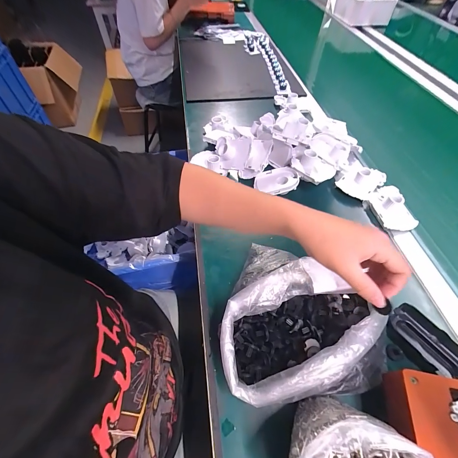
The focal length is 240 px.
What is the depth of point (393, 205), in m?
0.450
